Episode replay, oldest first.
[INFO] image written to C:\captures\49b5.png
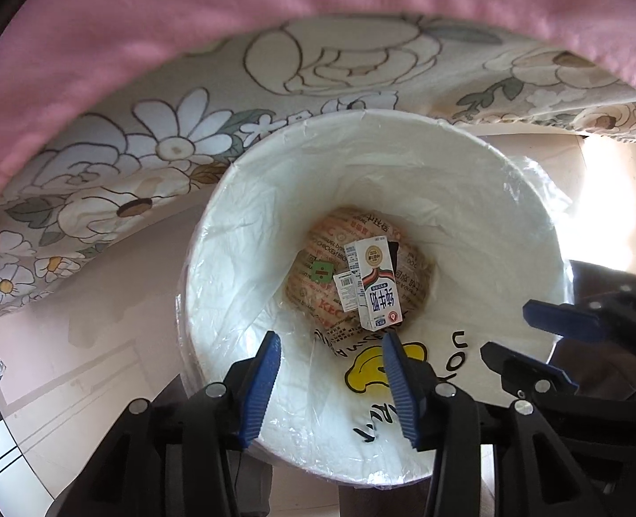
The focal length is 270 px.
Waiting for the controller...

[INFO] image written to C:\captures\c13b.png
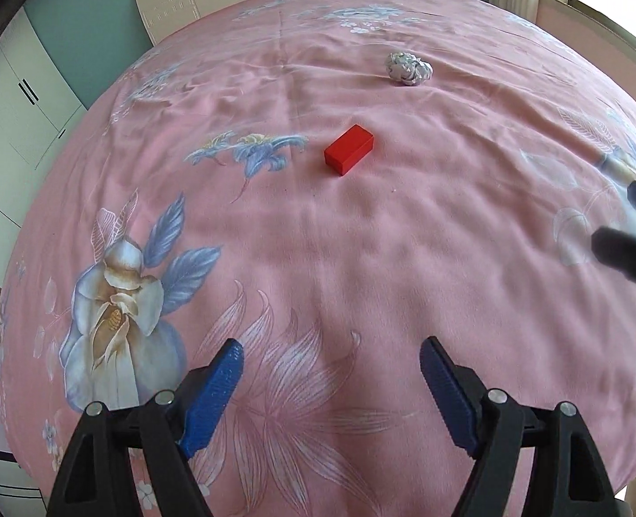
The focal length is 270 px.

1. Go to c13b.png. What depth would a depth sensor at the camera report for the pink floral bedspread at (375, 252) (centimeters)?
17.6 centimeters
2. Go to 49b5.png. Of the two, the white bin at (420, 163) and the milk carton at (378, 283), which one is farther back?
the milk carton
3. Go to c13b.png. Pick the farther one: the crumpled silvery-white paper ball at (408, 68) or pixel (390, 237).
the crumpled silvery-white paper ball at (408, 68)
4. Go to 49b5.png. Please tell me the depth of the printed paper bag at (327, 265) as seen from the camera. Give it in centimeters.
39.3 centimeters
